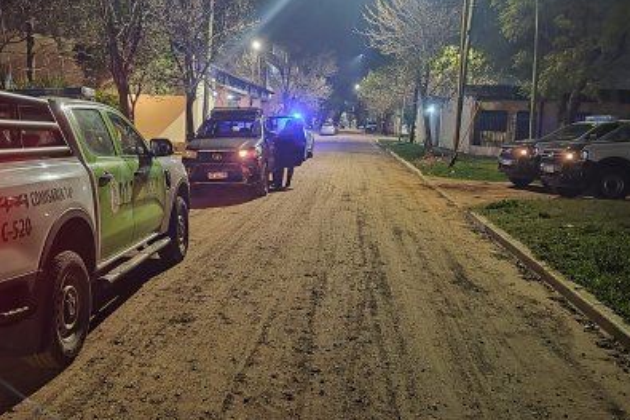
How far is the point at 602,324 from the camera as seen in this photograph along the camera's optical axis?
6.14 metres

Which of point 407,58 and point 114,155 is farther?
point 407,58

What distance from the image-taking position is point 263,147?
1514 cm

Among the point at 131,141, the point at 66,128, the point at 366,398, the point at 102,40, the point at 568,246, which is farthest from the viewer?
the point at 102,40

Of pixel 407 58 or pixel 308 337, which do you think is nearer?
pixel 308 337

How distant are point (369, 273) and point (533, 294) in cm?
181

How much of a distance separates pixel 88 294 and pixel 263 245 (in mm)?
4552

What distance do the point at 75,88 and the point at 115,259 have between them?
128 inches

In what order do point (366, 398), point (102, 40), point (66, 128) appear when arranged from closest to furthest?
point (366, 398)
point (66, 128)
point (102, 40)

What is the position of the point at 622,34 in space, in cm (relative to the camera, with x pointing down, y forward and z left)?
(-647, 2399, -1126)

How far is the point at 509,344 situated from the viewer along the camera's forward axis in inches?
217

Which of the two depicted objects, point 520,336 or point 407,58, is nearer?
point 520,336

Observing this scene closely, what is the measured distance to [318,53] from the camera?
75.9 m

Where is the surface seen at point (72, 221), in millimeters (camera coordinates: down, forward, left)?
(85, 4628, 1824)

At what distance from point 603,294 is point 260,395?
421 cm

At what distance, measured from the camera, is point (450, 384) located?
4584mm

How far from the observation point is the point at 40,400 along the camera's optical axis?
13.2ft

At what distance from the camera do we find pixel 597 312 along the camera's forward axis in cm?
628

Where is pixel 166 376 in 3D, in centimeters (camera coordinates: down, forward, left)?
(117, 446, 105)

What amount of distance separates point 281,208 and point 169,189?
18.9 ft

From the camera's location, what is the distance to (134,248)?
20.4 feet

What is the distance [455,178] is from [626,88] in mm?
20100

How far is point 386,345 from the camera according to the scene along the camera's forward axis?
530 centimetres
